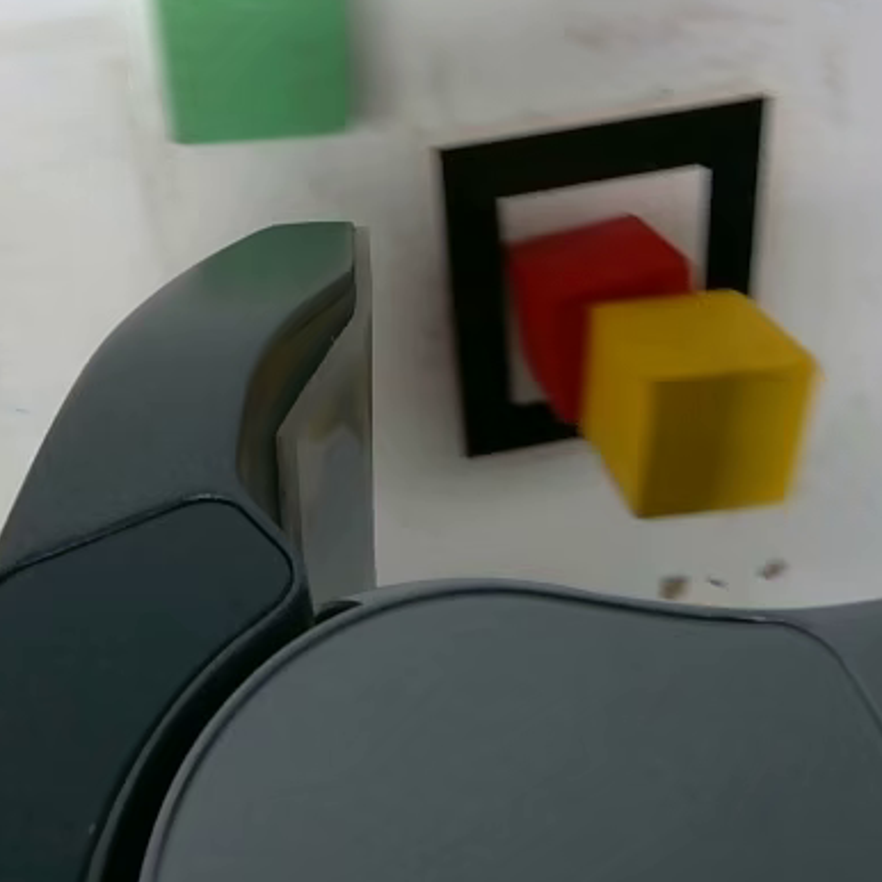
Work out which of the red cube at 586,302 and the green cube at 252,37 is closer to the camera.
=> The green cube is closest.
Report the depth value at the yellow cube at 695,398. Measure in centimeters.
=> Roughly 19.8 centimeters from the viewpoint.
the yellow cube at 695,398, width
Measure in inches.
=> Best guess: 2.1 inches.
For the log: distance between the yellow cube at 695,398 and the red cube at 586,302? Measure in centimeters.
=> Estimated: 4.3 centimeters.
